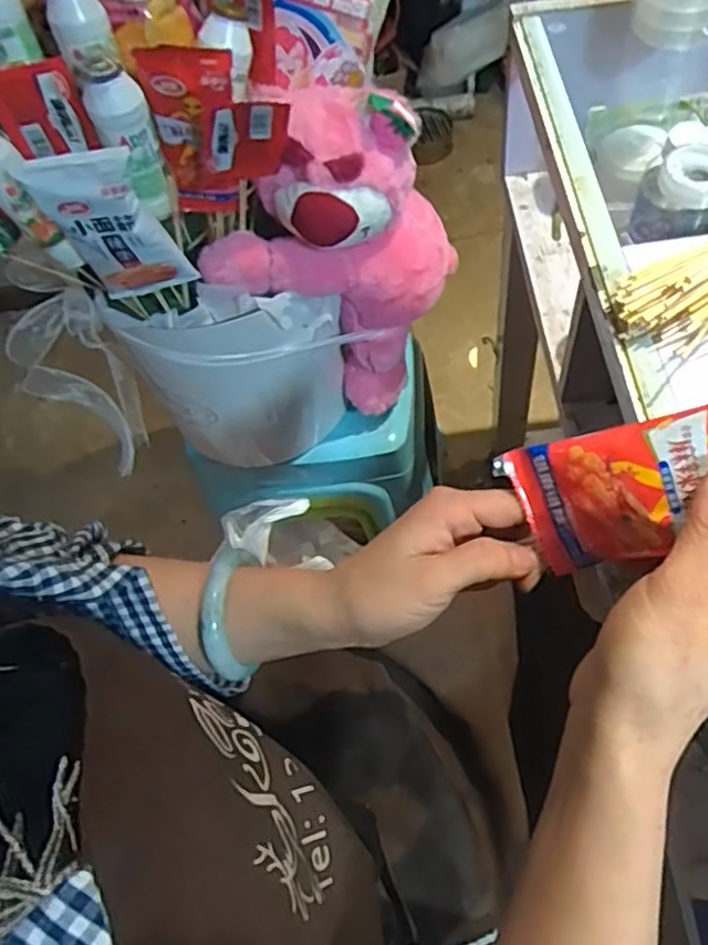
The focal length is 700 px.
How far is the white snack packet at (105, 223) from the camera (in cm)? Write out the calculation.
Opposite edges: (12, 172), (199, 278)
True size: about 15.7 cm
Size in the image = sqrt((199 - 12)^2 + (278 - 172)^2) = 215 px
Depth = focal length * true size / size in the image = 700 * 15.7 / 215 = 51.1 cm
